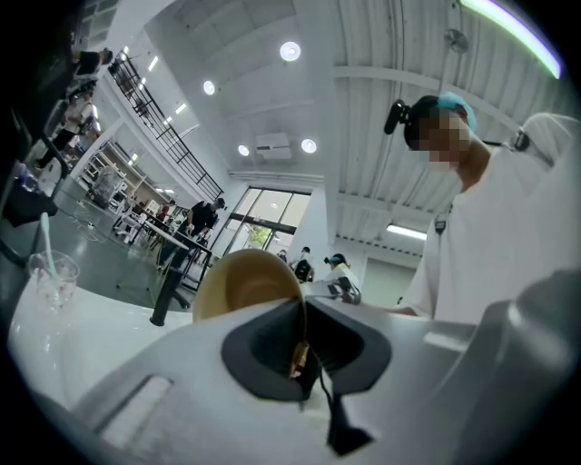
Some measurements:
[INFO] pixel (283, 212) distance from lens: 5.59 metres
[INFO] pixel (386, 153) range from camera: 1.56 metres
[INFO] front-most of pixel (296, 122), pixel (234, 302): Pixel (234, 302)
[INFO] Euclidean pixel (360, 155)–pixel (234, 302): 2.27 metres
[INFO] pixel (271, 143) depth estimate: 4.86 metres
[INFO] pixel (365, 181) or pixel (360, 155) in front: Pixel (360, 155)
